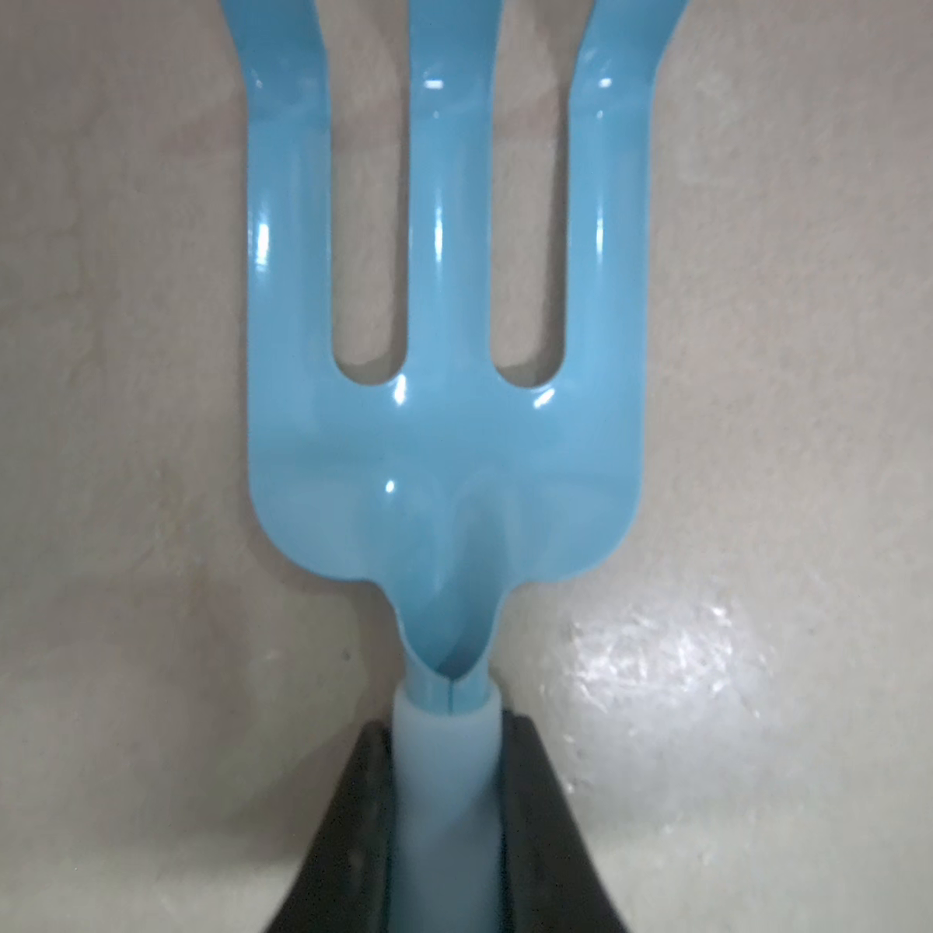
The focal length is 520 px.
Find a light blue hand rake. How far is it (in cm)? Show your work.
Pixel: (446, 483)
Edges: (248, 417), (641, 417)
Apparent span = 641 - 248 = 393 px
Real span ~ 6.5 cm
Depth = focal length * real span / apparent span = 520 * 6.5 / 393 = 8.6 cm
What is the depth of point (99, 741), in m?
0.093
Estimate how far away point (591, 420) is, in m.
0.087
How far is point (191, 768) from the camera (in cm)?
9.3
